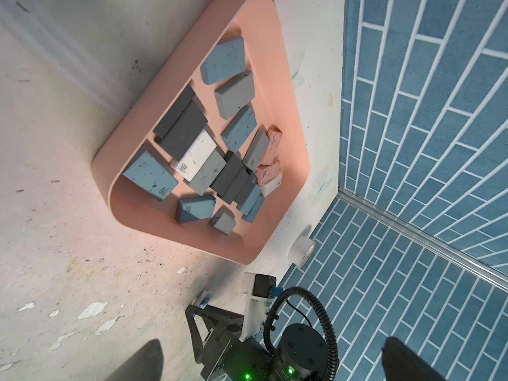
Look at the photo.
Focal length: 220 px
fingertips to the storage box at (285,114) under 30 centimetres?
=> Yes
Is the white eraser at (195,156) less than 10 centimetres from where the fingers end?
=> No
